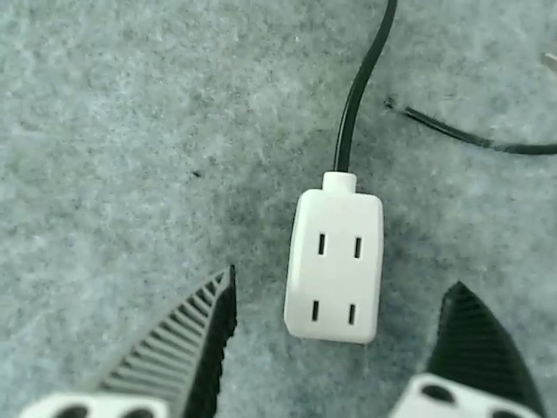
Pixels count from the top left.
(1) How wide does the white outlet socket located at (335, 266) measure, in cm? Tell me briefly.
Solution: The white outlet socket located at (335, 266) measures 2.9 centimetres across.
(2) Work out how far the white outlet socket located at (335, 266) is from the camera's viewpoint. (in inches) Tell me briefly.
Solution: Along the camera's viewing axis, the white outlet socket located at (335, 266) is 4.8 inches out.
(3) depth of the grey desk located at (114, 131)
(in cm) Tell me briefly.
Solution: The grey desk located at (114, 131) is at a depth of 15.1 centimetres.
